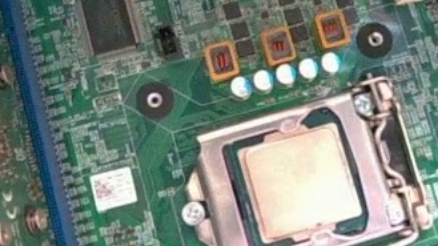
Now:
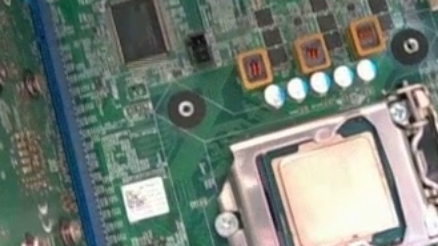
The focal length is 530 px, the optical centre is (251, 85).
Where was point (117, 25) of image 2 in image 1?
[87, 18]
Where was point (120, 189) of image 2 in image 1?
[89, 179]
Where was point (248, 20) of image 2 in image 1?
[216, 13]
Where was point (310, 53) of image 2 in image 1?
[276, 46]
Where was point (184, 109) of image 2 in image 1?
[152, 100]
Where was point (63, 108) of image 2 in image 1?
[31, 99]
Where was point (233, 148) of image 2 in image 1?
[200, 138]
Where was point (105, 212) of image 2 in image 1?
[74, 201]
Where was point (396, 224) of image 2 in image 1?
[359, 212]
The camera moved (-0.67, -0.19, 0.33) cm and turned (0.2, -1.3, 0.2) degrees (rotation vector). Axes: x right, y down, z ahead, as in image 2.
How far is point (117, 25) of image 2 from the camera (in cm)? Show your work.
Same point in image 1: (87, 18)
Lens distortion: small
Corrected for the turn = (87, 18) rotated by (-0.2, 1.3, -0.2) degrees = (100, 21)
Parallax in x = 100 - 117 = -17 px
Pixels from centre = 100 - 251 = -151 px
Depth = (focal length * move right - pixels from centre * move ahead) / parallax = (530 * (-0.67) - (-151) * 0.33) / (-17) = (-355.1 - (-49.83)) / (-17) = -305.27 / (-17) = 18.0 cm
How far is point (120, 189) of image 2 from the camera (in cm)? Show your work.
Same point in image 1: (89, 179)
Lens distortion: small
Corrected for the turn = (89, 179) rotated by (-0.2, 1.3, -0.2) degrees = (102, 181)
Parallax in x = 102 - 120 = -18 px
Pixels from centre = 102 - 251 = -149 px
Depth = (focal length * move right - pixels from centre * move ahead) / parallax = (530 * (-0.67) - (-149) * 0.33) / (-18) = (-355.1 - (-49.17)) / (-18) = -305.93 / (-18) = 17.0 cm
